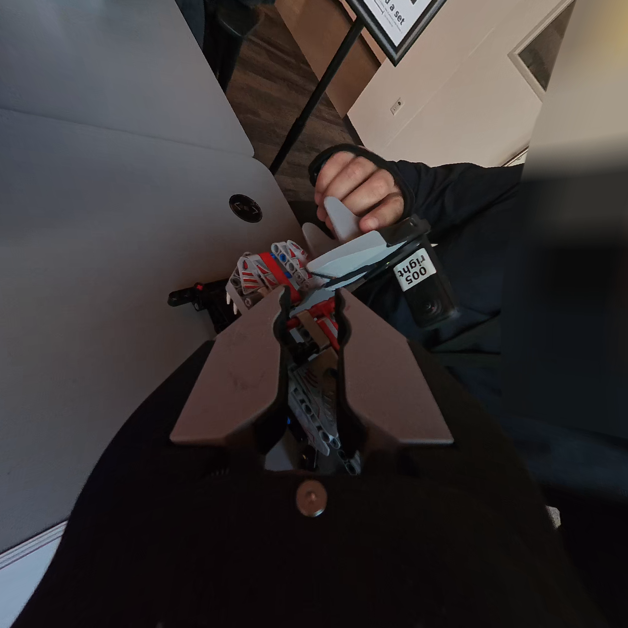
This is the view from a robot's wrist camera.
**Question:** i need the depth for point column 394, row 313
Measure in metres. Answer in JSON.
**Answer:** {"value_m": 0.371}

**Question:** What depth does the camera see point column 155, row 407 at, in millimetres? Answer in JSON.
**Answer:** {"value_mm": 71}

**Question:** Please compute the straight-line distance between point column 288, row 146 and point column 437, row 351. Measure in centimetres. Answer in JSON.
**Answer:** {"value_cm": 82.9}

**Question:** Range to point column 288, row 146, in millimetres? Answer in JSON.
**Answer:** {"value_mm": 863}

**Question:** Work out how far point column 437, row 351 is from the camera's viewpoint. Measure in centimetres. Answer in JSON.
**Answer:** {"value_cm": 34.4}

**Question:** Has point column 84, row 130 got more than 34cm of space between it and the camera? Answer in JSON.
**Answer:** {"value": false}

